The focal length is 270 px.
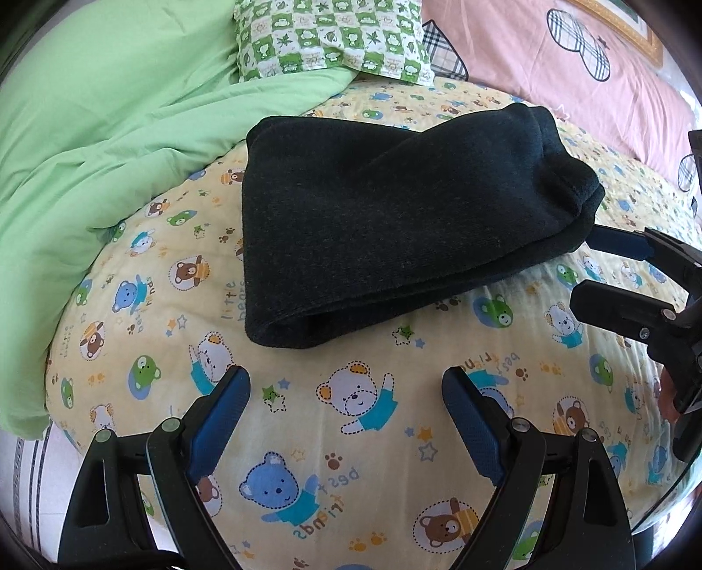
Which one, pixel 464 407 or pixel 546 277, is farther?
pixel 546 277

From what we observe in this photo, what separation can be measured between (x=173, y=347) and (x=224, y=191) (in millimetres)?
157

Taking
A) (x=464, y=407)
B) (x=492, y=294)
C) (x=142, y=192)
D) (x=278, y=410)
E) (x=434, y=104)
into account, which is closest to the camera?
(x=464, y=407)

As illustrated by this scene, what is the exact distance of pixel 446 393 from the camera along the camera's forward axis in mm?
108

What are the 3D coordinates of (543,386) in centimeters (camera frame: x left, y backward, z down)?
(-11.0, -11.5, 5.2)

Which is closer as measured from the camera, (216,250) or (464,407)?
(464,407)

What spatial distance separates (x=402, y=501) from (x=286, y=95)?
44.1 centimetres

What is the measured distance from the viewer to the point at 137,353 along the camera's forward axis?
0.127 m

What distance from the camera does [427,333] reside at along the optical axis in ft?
0.450

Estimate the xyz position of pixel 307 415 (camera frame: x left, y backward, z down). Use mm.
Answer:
(17, -113, 56)

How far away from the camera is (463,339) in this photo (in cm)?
13.5

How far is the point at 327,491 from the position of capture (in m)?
0.094

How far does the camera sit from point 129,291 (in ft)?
0.499

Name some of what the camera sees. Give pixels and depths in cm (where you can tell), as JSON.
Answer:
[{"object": "green duvet", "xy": [101, 131]}, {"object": "yellow bear-print bedsheet", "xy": [351, 438], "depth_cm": 10.7}, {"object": "green-and-white checked pillow", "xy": [329, 35]}, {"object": "pink headboard cover", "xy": [548, 65]}]

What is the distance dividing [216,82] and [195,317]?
0.444 m

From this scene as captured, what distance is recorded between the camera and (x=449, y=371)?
10.7cm

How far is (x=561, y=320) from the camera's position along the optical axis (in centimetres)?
13.9

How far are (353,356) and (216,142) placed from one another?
0.284 metres
